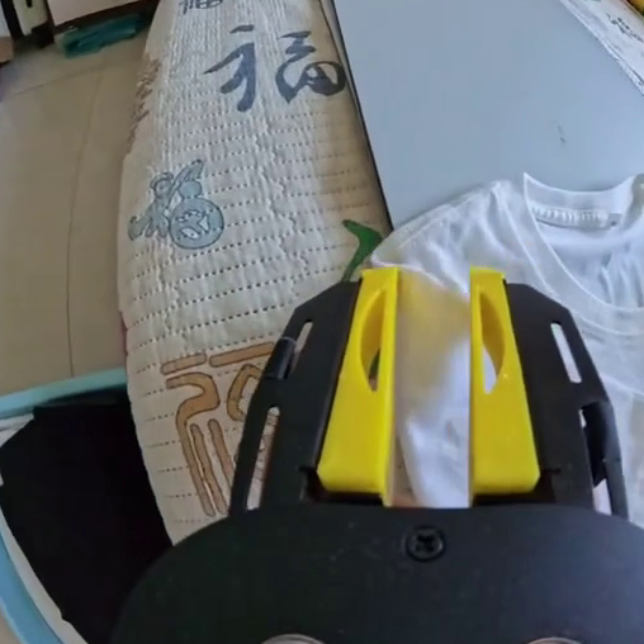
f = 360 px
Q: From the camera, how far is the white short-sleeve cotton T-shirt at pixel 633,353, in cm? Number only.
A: 19.3
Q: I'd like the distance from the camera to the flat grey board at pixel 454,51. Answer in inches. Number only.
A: 10.6
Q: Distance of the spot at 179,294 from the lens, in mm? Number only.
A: 213
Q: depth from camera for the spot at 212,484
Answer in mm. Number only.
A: 184
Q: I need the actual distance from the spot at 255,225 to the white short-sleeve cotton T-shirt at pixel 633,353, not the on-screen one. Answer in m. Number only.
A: 0.284
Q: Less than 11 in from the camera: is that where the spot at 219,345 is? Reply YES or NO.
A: YES
